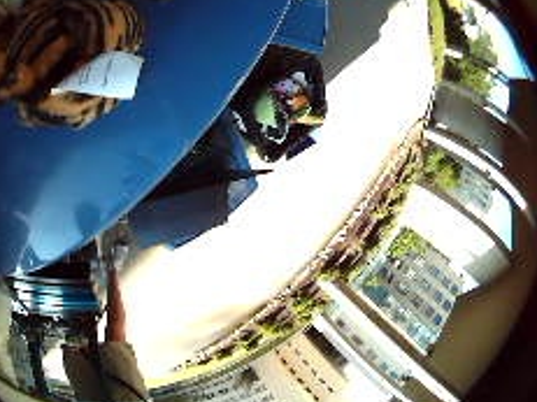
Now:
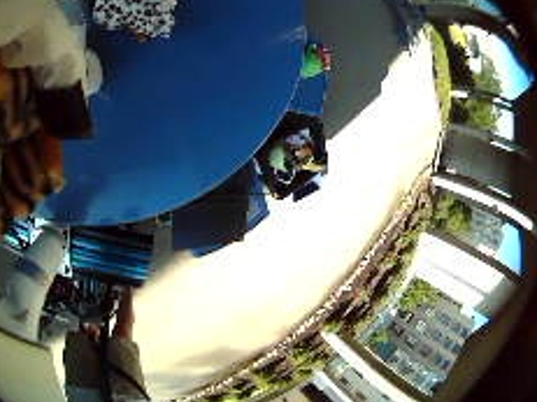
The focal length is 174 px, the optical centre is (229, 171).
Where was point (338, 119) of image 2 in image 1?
[336, 63]
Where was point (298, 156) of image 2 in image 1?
[291, 107]
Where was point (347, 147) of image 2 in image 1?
[345, 91]
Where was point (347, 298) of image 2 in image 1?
[341, 248]
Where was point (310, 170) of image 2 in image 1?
[306, 124]
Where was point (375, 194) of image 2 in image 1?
[370, 144]
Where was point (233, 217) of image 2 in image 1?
[214, 200]
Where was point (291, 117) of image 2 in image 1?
[280, 54]
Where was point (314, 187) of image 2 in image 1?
[310, 142]
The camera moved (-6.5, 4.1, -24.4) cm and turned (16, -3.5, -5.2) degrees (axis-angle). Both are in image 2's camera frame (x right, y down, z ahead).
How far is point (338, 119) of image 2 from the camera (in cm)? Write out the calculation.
Match in image 1: (336, 63)
Lens distortion: too large to triangulate
Depth by eye ≈ 164.1 cm
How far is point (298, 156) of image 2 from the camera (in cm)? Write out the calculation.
Match in image 1: (291, 107)
Lens distortion: small
With the camera's turn undone = (291, 107) rotated by (-16, 3.5, 5.2) degrees = (303, 163)
Parallax in y = 163 - 156 = 7 px, too small to triangulate
Depth by eye ≈ 118.2 cm
